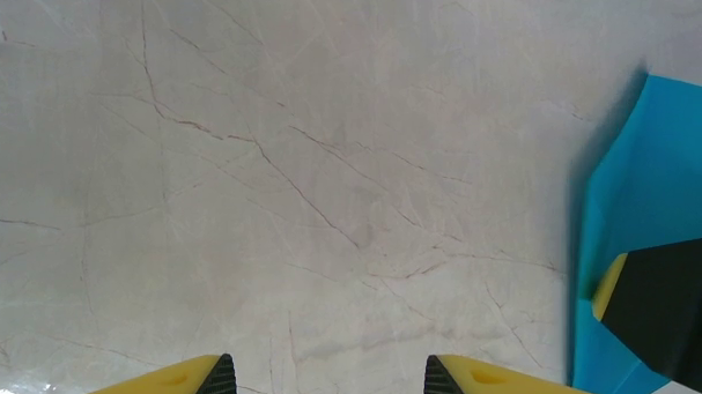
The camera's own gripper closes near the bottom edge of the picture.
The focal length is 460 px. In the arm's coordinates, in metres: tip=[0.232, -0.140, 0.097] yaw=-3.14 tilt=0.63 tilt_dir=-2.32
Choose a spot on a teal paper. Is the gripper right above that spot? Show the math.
Teal paper: at (644, 188)
Going straight down, the gripper lands at: (228, 302)
Offset right in the image: about 0.223 m
Offset up in the image: about 0.043 m
Image right, in the arm's axes = (cos(yaw), sin(yaw)) = (cos(-3.14), sin(-3.14)) = (-1.000, -0.002)
Image up, in the arm's axes = (-sin(yaw), cos(yaw)) = (0.002, -1.000)
Move = offset right * image right + offset up * image up = 0.223 * (-1.000, -0.002) + 0.043 * (0.002, -1.000) = (-0.223, -0.043) m
Target = tip + move = (0.232, -0.140) + (-0.223, -0.043) = (0.009, -0.183) m
Length of the move = sqrt((-0.223)^2 + (-0.043)^2) = 0.227 m
Lined up (within 0.02 m)? 0.227 >= 0.02, so no
